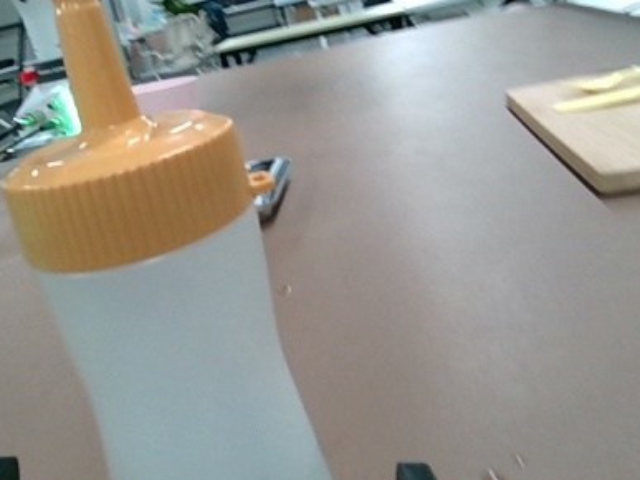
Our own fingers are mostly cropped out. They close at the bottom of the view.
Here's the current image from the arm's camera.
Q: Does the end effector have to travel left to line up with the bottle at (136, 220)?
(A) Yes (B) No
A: A
